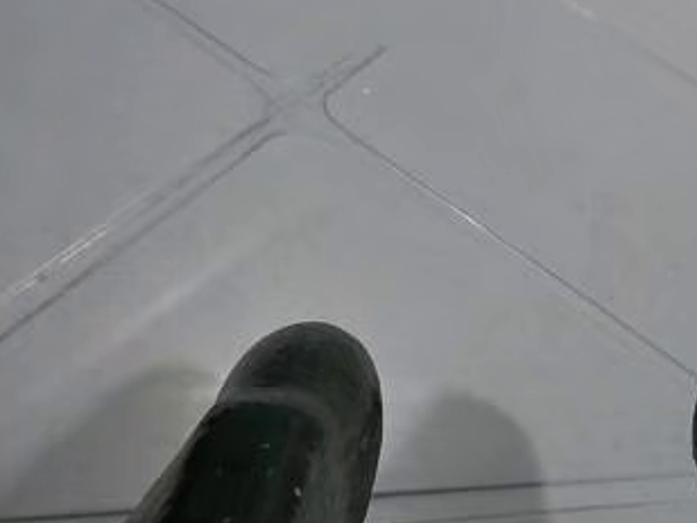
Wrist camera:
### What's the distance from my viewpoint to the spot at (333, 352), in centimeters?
about 10.2 centimeters

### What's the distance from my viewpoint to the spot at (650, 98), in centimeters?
about 23.9 centimeters

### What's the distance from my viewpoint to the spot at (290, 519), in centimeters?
about 6.8 centimeters

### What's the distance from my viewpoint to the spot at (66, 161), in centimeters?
about 16.6 centimeters

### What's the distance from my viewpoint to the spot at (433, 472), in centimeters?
about 13.4 centimeters

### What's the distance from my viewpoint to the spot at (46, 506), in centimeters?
about 11.8 centimeters

